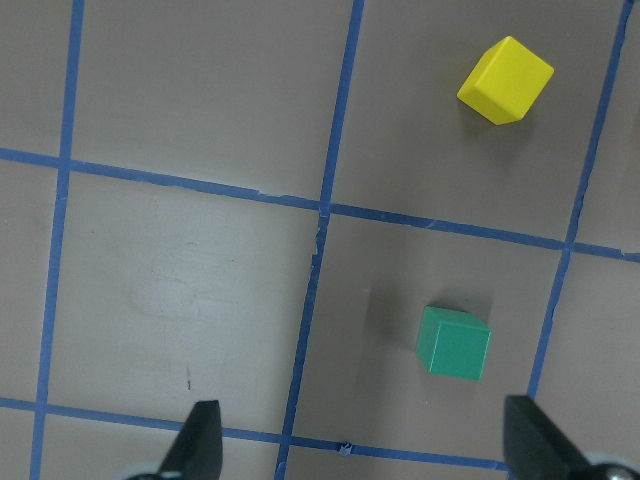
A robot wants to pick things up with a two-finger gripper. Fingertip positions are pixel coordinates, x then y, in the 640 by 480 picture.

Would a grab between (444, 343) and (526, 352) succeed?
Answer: No

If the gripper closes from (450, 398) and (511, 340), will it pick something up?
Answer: No

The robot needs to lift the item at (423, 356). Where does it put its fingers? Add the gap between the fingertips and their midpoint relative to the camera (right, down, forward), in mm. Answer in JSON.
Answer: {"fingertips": [[416, 366], [479, 309]], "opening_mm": 82, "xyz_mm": [120, 92, 446]}

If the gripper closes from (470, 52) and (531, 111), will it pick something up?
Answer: Yes

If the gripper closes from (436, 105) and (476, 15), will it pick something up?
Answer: No

